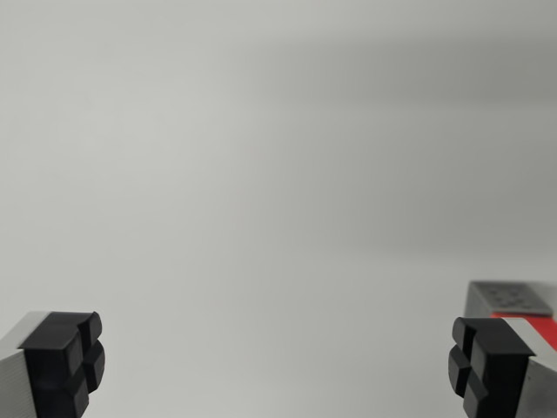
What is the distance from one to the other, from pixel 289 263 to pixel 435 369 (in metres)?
0.191

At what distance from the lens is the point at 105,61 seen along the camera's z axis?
1.257ft

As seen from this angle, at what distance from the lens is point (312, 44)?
372mm

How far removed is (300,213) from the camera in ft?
1.365

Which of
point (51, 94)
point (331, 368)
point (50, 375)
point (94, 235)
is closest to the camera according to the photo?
point (50, 375)

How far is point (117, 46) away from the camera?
14.92 inches

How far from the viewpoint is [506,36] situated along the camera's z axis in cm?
36.4

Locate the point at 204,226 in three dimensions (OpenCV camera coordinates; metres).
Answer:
(-0.078, 0.016, 0.424)

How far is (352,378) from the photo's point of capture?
467 millimetres

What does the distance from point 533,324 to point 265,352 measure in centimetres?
25.1

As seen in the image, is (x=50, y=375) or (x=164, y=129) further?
(x=164, y=129)

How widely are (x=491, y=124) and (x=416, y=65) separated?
0.084m

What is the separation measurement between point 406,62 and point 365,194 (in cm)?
11.9

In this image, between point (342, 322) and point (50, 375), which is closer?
point (50, 375)

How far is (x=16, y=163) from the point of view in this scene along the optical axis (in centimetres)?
41.3

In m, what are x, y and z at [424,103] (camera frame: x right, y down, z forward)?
(0.120, -0.093, 0.382)

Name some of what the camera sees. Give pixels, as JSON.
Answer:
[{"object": "red-and-white label", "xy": [546, 327]}]

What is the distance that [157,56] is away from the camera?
380 mm
